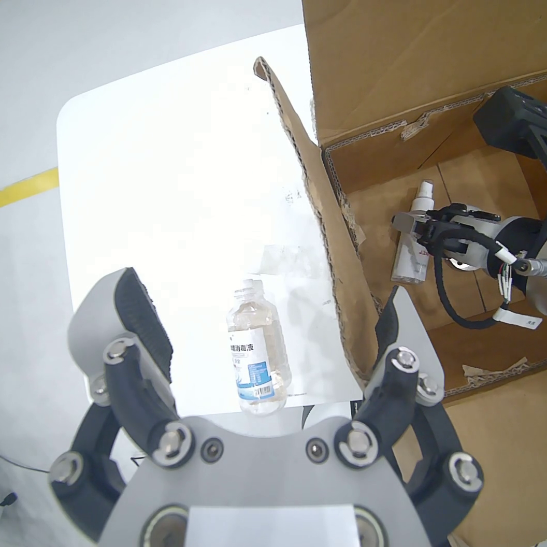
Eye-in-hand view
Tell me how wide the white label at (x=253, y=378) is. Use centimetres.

About 4.6 cm.

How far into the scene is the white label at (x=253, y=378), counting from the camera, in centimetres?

About 31.4 cm.

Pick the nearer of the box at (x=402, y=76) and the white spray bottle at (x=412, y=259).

The box.

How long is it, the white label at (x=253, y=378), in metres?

About 0.090 m.

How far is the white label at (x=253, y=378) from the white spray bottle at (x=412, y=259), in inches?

About 10.1 in.

